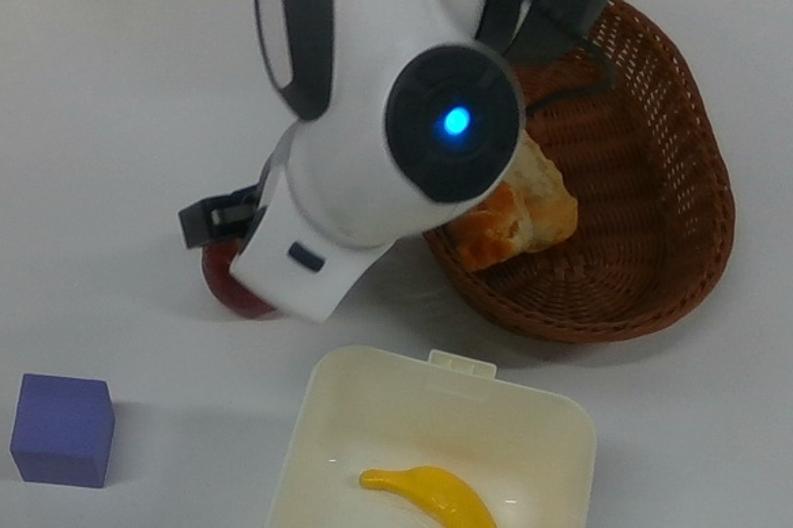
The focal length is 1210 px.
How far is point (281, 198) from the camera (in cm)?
67.8
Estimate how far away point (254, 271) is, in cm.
68.9
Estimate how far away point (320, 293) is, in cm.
69.6
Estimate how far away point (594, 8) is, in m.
0.62
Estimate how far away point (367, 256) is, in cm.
69.2
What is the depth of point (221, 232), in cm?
77.7
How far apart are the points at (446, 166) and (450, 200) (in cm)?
1.9
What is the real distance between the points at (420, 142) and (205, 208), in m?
0.25
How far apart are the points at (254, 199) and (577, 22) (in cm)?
23.5
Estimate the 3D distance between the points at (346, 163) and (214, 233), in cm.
20.8
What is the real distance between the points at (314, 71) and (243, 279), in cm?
14.1
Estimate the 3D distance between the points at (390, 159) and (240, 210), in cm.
24.1
